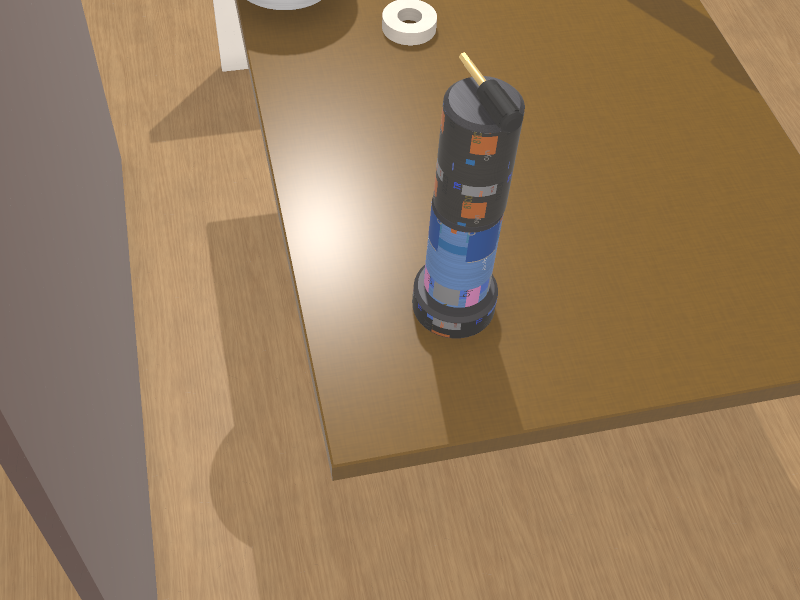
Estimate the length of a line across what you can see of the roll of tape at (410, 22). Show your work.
Physical span ≈ 6.9 cm
Opposite edges: (382, 22), (436, 22)
Span in pixels = 436 − 382 = 54 px
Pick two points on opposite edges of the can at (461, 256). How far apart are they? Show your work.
Physical span ≈ 6.3 cm
Opposite edges: (427, 250), (493, 262)
Span in pixels = √((493 − 427)² + (262 − 250)²) = 67 px
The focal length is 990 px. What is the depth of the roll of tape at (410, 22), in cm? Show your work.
Depth = focal length × physical span ÷ span in pixels = 990 × 6.9 ÷ 54 = 126.5 cm
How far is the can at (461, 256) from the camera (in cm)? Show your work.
Depth = focal length × physical span ÷ span in pixels = 990 × 6.3 ÷ 67 = 93.1 cm
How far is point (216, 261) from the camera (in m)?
1.825
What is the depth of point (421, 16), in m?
1.275
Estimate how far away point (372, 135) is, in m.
1.162
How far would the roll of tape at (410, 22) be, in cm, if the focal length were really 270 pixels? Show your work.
Depth = focal length × physical span ÷ span in pixels = 270 × 6.9 ÷ 54 = 34.5 cm
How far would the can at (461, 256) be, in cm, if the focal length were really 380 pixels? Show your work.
Depth = focal length × physical span ÷ span in pixels = 380 × 6.3 ÷ 67 = 35.7 cm
